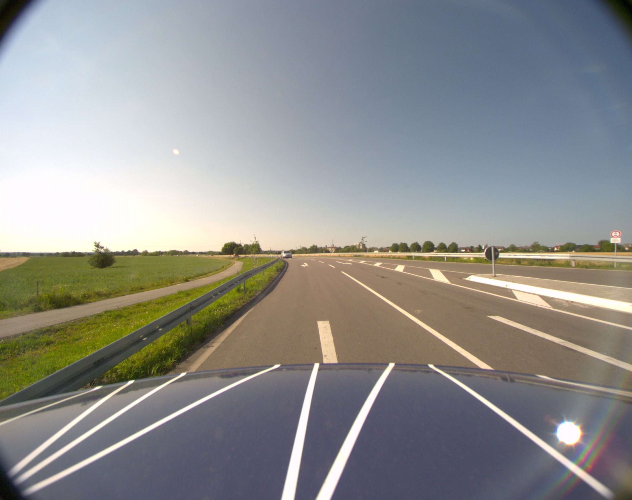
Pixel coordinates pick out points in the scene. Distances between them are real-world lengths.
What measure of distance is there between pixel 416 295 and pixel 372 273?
6.01 metres

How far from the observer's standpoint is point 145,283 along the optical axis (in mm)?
19788

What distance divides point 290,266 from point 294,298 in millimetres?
12846

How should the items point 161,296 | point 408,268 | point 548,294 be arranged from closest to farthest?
point 548,294
point 161,296
point 408,268

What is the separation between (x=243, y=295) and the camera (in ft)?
26.7

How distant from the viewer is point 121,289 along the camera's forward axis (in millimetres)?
15190

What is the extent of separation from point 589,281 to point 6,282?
43.6m

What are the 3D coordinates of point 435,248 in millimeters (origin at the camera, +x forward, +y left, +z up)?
(42019, -22448, 657)

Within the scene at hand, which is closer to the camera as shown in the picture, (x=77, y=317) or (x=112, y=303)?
(x=77, y=317)

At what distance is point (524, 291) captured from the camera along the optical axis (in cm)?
704

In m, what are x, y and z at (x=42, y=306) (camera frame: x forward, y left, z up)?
(10.08, 12.46, -2.44)

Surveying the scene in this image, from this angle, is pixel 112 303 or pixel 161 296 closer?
pixel 112 303

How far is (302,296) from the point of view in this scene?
25.9 ft

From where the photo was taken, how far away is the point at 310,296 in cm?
793

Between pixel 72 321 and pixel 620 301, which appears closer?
pixel 620 301

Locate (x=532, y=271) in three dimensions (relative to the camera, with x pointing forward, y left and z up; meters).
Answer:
(11.91, -11.56, -1.03)

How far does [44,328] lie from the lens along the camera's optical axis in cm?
719

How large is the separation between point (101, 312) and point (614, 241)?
119 ft

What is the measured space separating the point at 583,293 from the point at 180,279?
2751 centimetres

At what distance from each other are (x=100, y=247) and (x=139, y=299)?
193 feet

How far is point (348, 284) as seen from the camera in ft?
33.2

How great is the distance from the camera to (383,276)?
12462mm

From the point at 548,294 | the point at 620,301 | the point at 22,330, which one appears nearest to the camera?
the point at 620,301
